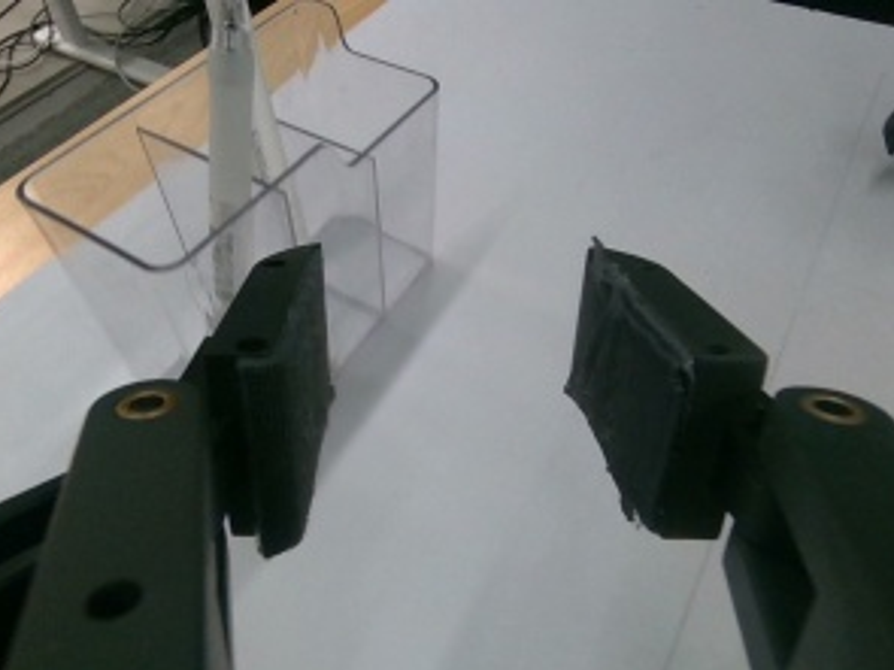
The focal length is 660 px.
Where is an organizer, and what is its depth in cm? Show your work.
Location: (116, 192)
Edge pixels: (104, 322), (434, 102)
Size in pixels = √((434 − 104)² + (322 − 102)²) = 397 px
Actual size ≈ 12.9 cm
Depth = focal length × actual size / size in pixels = 660 × 12.9 / 397 = 21.4 cm
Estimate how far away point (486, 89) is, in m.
0.38
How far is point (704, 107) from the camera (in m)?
0.36
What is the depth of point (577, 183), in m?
0.33
